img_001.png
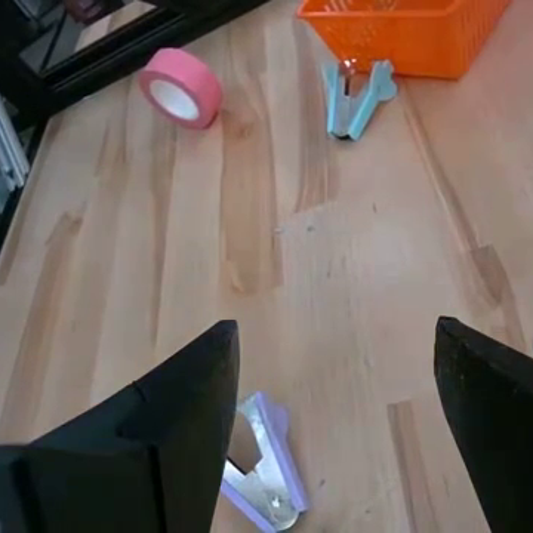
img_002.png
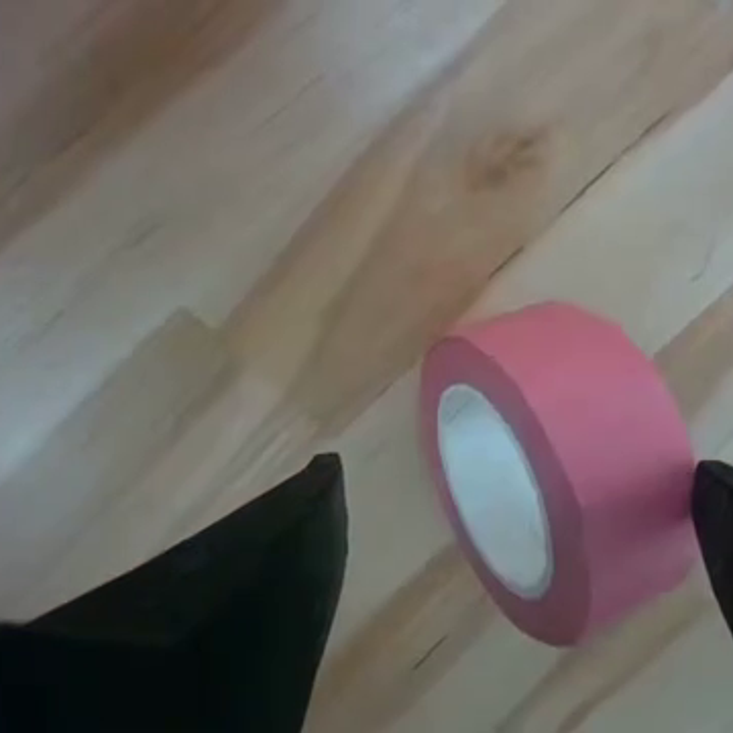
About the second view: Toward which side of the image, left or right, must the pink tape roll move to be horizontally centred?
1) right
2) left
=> 2)
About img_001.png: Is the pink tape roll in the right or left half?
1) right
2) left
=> 2)
